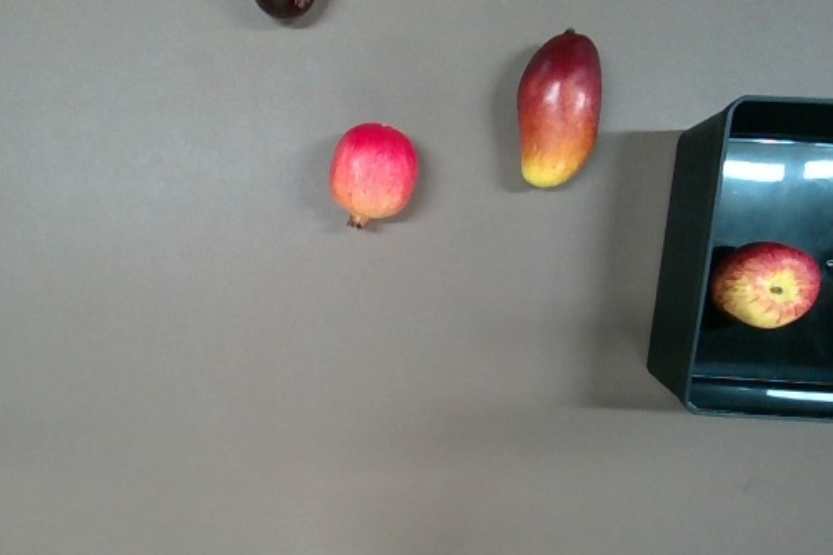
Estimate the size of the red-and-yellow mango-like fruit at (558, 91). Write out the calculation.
Real size: about 11.6 cm
Endpoints: (558, 35), (558, 184)
Size in the image = 184 - 35 = 149 px
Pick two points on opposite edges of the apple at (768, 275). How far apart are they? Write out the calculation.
Real size: about 7.1 cm
Endpoints: (752, 326), (779, 244)
Size in the image = sqrt((779 - 752)^2 + (326 - 244)^2) = 86 px
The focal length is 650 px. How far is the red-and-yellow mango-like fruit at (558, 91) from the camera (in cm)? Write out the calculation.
Depth = focal length * real size / size in the image = 650 * 11.6 / 149 = 50.6 cm
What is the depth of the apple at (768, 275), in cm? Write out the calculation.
Depth = focal length * real size / size in the image = 650 * 7.1 / 86 = 53.7 cm
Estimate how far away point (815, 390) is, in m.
0.608
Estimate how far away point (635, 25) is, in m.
0.551
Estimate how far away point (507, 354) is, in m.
0.614
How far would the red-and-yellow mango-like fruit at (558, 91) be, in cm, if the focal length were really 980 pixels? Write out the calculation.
Depth = focal length * real size / size in the image = 980 * 11.6 / 149 = 76.3 cm
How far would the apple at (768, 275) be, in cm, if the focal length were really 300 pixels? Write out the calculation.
Depth = focal length * real size / size in the image = 300 * 7.1 / 86 = 24.8 cm
